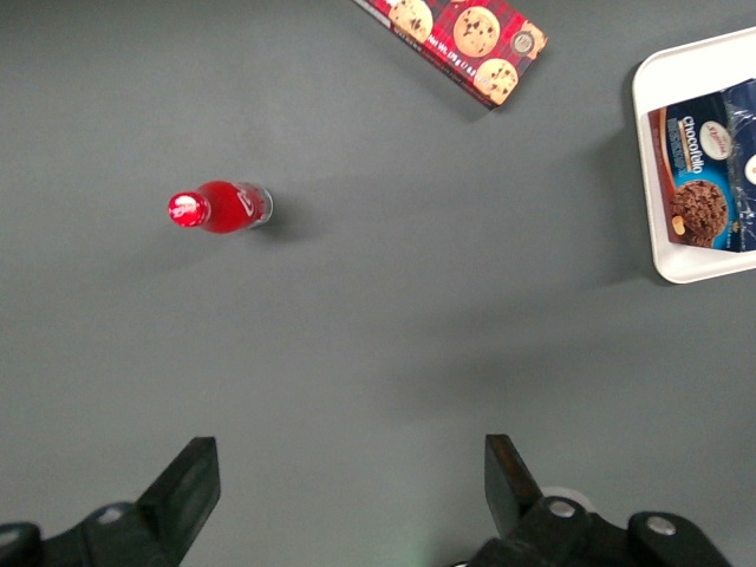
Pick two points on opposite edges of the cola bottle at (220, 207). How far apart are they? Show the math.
Actual size ~ 4.5 cm
Endpoints: (220, 181), (220, 233)
Apparent size = 233 - 181 = 52 px
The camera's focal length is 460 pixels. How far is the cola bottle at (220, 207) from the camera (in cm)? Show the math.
Depth = focal length * actual size / apparent size = 460 * 4.5 / 52 = 39.8 cm
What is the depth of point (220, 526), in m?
0.652
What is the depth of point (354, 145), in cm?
53.6
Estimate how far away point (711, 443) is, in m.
0.610
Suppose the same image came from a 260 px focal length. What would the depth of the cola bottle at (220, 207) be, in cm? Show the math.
Depth = focal length * actual size / apparent size = 260 * 4.5 / 52 = 22.5 cm
